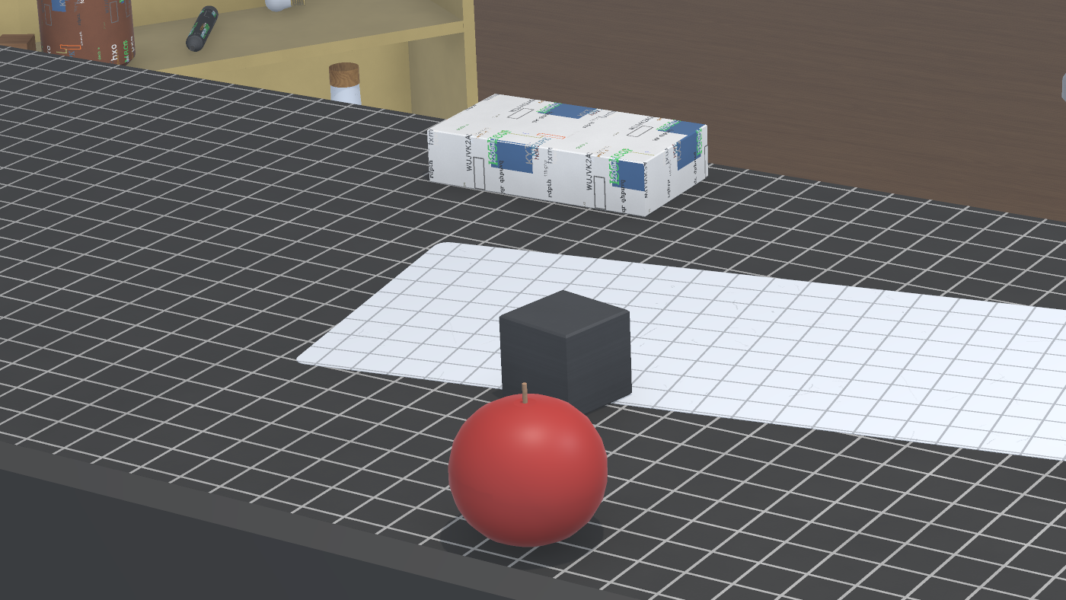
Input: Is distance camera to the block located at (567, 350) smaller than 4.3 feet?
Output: no
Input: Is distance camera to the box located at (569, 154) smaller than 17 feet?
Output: yes
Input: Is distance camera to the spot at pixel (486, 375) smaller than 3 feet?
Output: no
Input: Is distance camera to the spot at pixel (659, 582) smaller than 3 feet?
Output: no
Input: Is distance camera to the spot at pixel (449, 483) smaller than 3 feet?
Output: no
